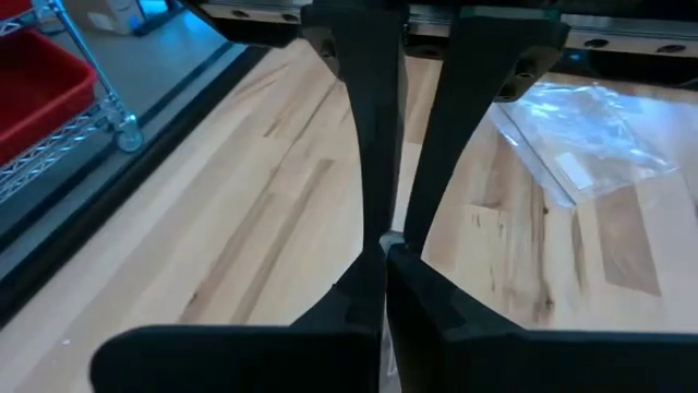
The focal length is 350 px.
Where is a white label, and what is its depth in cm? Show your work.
Position in the image: (568, 163)
Endpoints: (561, 154), (587, 187)
Apparent size = sqrt((587 - 561)^2 + (187 - 154)^2) = 42 px
Real size: about 4.9 cm
Distance from the camera = focal length * real size / apparent size = 350 * 4.9 / 42 = 40.8 cm
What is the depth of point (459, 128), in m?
0.107
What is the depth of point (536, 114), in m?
0.473
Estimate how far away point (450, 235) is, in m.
0.352
